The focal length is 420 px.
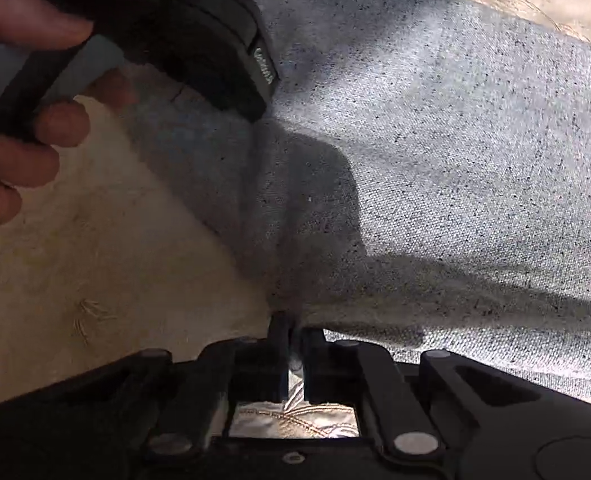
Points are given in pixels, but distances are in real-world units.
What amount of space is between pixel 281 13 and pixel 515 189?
164 mm

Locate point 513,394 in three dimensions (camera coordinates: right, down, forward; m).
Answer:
(0.043, 0.031, 0.071)

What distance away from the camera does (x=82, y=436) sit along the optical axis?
0.180 ft

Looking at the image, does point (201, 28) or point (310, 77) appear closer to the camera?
point (201, 28)

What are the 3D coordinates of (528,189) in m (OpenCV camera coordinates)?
(0.091, -0.019, 0.146)

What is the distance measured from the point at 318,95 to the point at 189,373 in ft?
0.47

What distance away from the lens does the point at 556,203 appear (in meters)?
0.14

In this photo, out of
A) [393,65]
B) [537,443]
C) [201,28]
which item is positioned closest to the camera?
[537,443]

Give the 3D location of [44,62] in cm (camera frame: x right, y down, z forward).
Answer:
(-8.4, -5.8, 11.3)

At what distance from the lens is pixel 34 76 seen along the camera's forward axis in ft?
0.37

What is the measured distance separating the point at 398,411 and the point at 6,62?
14.4 cm

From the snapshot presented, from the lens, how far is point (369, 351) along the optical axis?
9.8 centimetres

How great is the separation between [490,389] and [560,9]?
234 millimetres

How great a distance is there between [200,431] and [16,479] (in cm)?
3.0

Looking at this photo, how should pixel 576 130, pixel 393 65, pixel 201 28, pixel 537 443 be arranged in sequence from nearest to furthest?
1. pixel 537 443
2. pixel 201 28
3. pixel 576 130
4. pixel 393 65

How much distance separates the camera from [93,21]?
0.10m

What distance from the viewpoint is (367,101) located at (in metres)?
0.18

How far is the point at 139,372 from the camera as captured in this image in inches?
3.12

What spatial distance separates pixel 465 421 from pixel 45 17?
0.13 m

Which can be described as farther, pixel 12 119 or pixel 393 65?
pixel 393 65

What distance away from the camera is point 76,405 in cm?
6.2

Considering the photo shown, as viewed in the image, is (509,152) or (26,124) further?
(509,152)

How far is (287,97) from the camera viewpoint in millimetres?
188
